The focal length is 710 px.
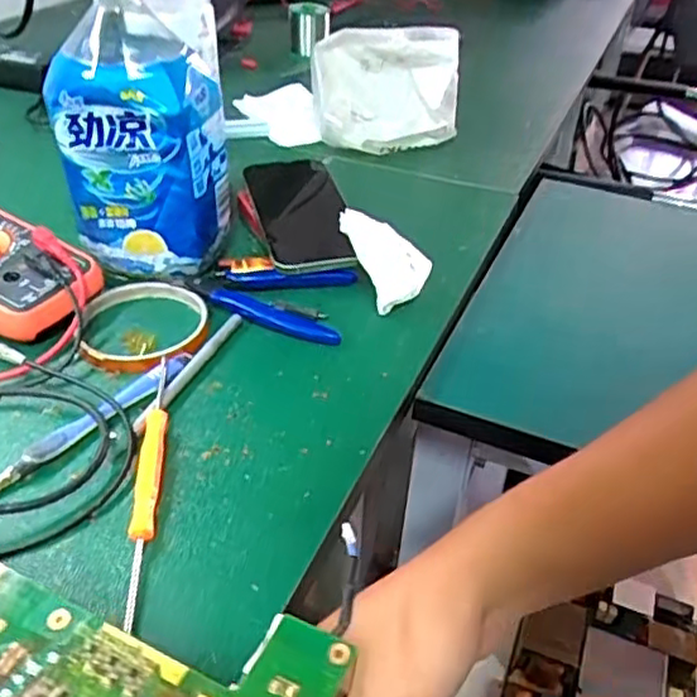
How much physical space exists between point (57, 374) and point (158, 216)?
0.124m

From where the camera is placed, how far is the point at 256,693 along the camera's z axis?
229 mm

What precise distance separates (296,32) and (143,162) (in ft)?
1.934

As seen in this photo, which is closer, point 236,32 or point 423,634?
point 423,634

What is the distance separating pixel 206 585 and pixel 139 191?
260 millimetres

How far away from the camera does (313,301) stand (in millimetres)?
486

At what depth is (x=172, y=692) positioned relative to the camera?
0.756ft

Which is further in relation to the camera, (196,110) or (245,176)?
(245,176)

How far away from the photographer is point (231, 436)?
389 mm

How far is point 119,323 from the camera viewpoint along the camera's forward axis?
465 mm

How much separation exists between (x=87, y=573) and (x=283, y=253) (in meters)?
0.345

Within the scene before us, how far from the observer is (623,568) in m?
0.336

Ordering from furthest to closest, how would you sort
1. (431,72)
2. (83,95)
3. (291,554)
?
(431,72) → (83,95) → (291,554)

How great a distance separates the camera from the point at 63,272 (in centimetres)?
45.1

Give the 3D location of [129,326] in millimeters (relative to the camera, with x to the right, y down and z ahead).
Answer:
(-144, -15, 464)

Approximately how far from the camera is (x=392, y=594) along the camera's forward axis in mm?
308

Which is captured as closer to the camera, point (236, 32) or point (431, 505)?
point (431, 505)

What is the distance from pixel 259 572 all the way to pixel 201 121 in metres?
0.279

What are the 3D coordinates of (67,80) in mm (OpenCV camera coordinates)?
(-170, -162, 428)

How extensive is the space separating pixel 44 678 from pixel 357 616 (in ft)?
0.414

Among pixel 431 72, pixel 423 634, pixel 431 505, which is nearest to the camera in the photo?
pixel 423 634

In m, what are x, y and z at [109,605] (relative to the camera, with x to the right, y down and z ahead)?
(-0.105, 0.113, 0.310)

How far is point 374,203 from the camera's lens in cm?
72.3
